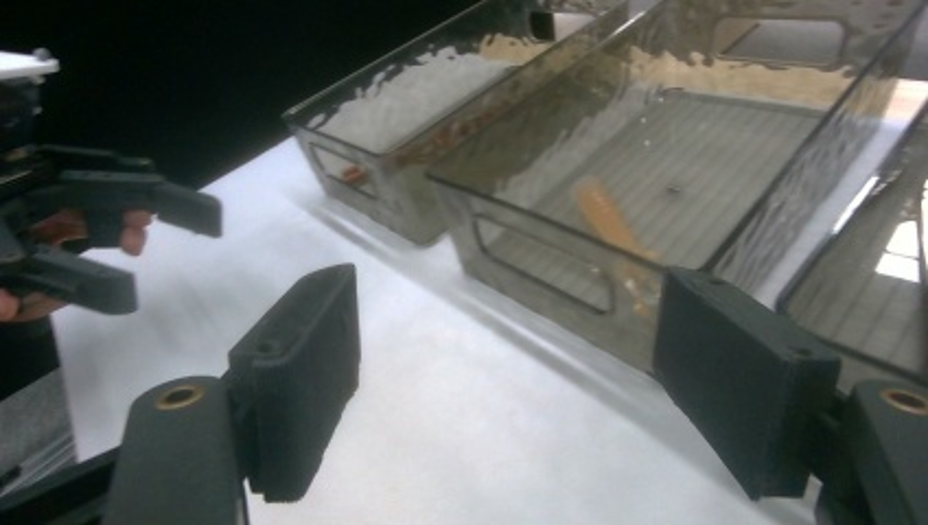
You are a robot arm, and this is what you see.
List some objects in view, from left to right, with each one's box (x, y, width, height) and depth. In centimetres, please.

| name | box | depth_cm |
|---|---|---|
| clear gray plastic bin | [282, 0, 346, 245] | 44.1 |
| clear gray plastic bin | [429, 0, 495, 370] | 34.7 |
| orange elongated object | [576, 179, 81, 140] | 29.2 |
| clear gray plastic bin | [779, 107, 149, 285] | 22.5 |

